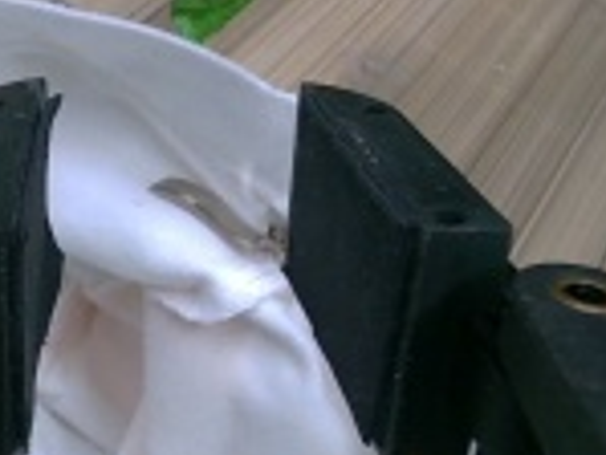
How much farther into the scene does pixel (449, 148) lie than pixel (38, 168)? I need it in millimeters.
By about 239 mm.
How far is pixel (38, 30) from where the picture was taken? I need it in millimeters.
I'd say 161 mm.
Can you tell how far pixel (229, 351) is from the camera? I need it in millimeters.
Approximately 183 mm.
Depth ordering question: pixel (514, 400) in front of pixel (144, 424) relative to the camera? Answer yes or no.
Yes
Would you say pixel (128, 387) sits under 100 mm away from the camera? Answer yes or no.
No
